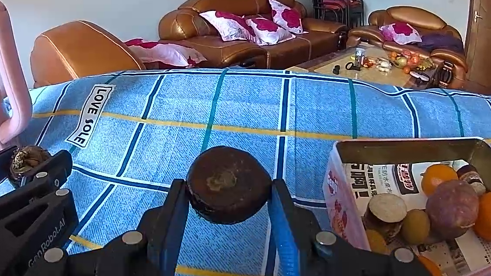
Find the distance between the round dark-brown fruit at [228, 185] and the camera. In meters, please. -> roughly 0.111 m
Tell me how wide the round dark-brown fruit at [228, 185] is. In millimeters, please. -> roughly 35 mm
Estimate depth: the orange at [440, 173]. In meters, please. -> roughly 0.183 m
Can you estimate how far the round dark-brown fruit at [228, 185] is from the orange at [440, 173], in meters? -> roughly 0.209 m
